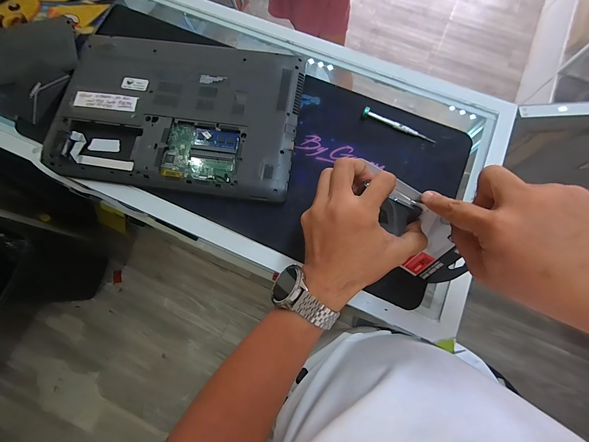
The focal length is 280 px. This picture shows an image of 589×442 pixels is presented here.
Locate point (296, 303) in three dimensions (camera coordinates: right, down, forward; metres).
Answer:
(0.002, 0.082, 0.278)

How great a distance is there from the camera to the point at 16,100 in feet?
1.525

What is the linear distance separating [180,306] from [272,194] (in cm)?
114.2

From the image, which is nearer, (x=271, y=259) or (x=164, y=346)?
(x=271, y=259)

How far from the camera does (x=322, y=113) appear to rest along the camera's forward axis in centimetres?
46.4

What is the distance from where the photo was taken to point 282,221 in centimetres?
41.8

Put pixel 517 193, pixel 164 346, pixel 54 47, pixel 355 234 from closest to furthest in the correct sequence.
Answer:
pixel 517 193
pixel 355 234
pixel 54 47
pixel 164 346

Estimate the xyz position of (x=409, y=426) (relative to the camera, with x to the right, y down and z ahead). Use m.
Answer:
(0.097, 0.172, 0.236)

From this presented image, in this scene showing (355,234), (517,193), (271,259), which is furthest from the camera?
(271,259)

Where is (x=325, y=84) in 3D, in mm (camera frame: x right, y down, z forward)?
(52, -234, 482)

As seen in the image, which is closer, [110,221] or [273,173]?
[273,173]

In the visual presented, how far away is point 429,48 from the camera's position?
1831mm

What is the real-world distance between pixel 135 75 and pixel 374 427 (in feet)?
1.857

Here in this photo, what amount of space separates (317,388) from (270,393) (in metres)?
0.081

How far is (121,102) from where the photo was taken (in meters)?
0.439

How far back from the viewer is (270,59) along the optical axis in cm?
46.1

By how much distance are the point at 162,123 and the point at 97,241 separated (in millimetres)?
1212

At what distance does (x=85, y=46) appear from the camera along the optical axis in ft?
1.592

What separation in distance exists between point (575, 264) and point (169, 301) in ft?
4.680

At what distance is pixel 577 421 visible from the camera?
1.244 metres

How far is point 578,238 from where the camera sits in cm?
19.0

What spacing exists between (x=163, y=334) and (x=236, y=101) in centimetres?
123.4

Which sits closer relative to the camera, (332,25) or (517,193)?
(517,193)
